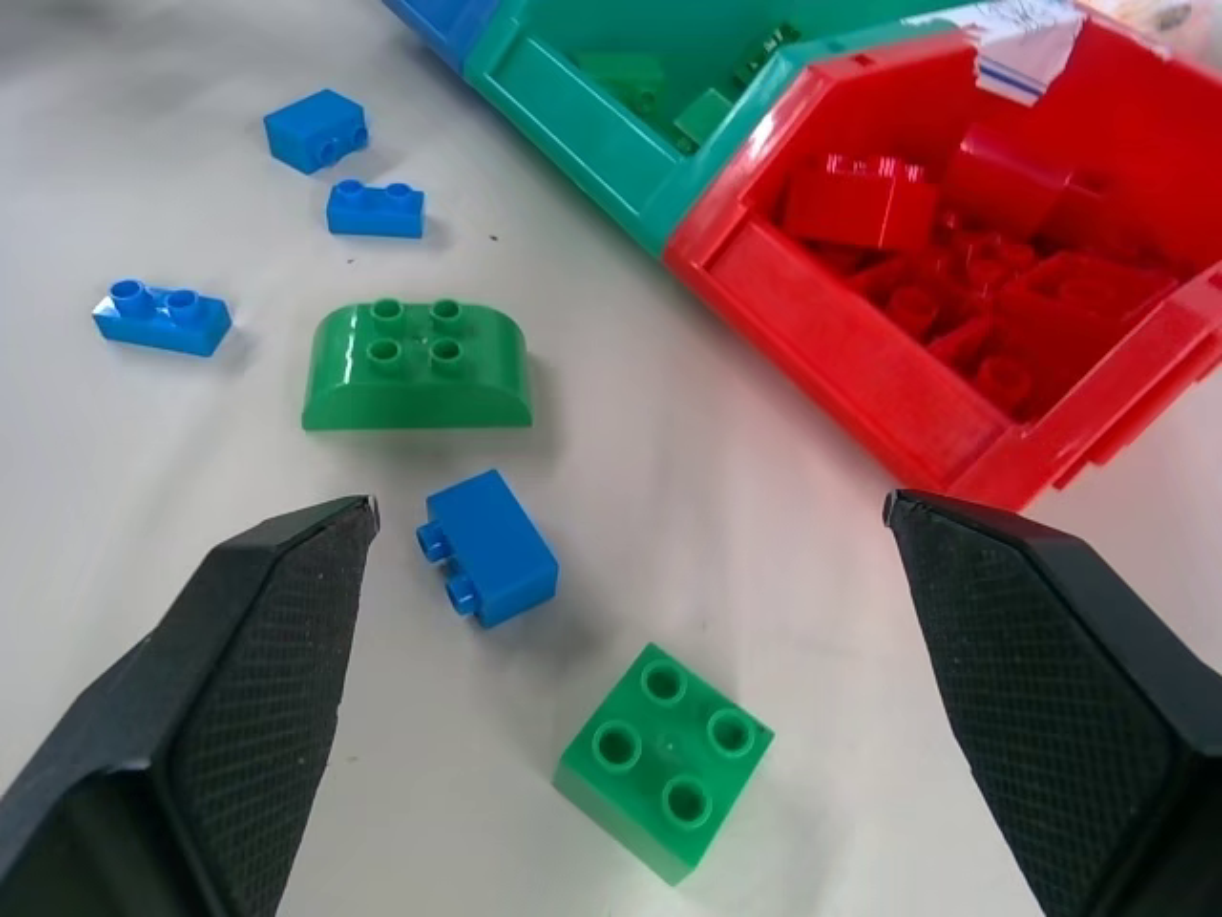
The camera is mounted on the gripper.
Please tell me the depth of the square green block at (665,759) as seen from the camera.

147 mm.

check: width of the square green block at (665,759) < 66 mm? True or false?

True.

